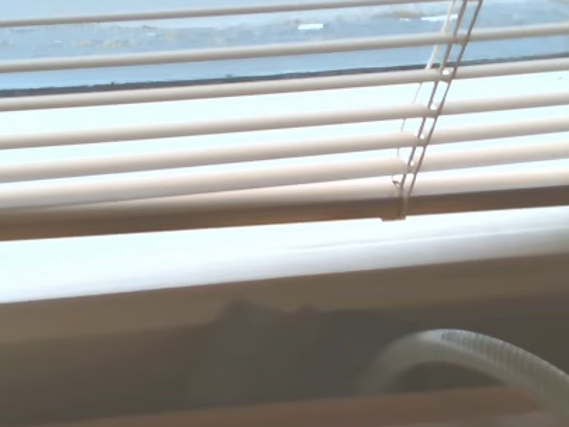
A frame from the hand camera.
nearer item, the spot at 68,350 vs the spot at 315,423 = The spot at 315,423
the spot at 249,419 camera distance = 0.33 m
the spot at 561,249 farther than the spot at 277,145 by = 0.09 m
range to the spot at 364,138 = 0.38 m
